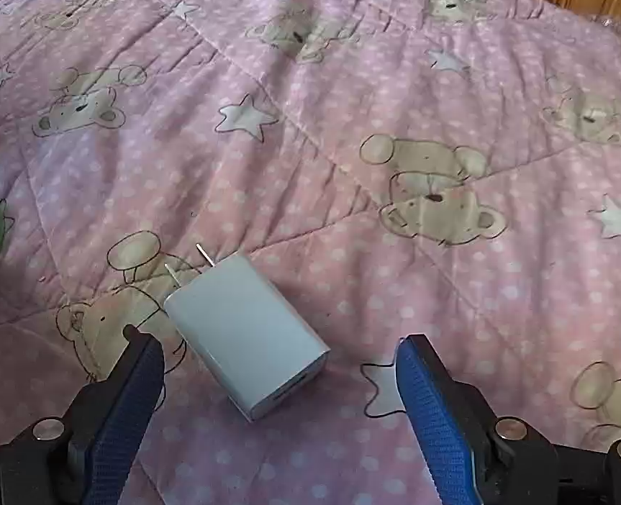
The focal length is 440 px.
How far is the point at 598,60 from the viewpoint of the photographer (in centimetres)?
25.3

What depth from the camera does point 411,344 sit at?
11.3cm

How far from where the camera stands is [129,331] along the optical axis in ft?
0.45

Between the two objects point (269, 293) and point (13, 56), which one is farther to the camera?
point (13, 56)

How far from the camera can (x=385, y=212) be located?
0.553ft

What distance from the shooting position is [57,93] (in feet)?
0.66

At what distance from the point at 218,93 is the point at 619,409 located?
0.22 m

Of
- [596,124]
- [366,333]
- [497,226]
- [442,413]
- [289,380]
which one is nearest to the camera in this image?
[442,413]

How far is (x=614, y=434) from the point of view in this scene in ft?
0.40

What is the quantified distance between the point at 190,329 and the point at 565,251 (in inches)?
5.83

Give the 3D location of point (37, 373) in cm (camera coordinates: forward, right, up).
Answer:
(12.5, -9.1, -4.2)

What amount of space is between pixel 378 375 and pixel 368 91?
14.0 centimetres

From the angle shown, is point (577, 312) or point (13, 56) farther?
point (13, 56)

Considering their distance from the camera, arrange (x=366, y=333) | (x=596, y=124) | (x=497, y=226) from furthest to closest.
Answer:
1. (x=596, y=124)
2. (x=497, y=226)
3. (x=366, y=333)

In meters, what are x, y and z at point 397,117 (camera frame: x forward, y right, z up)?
(0.199, 0.042, 0.063)

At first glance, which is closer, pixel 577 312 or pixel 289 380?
pixel 289 380

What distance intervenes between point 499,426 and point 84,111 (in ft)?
0.71

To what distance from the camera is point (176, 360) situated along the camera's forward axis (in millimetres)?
133

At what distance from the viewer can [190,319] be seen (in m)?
0.12

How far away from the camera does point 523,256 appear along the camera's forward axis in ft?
0.53

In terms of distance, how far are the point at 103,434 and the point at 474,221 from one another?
0.15 m

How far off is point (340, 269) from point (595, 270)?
0.361ft

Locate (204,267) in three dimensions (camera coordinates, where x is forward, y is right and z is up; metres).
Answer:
(0.151, -0.037, -0.005)
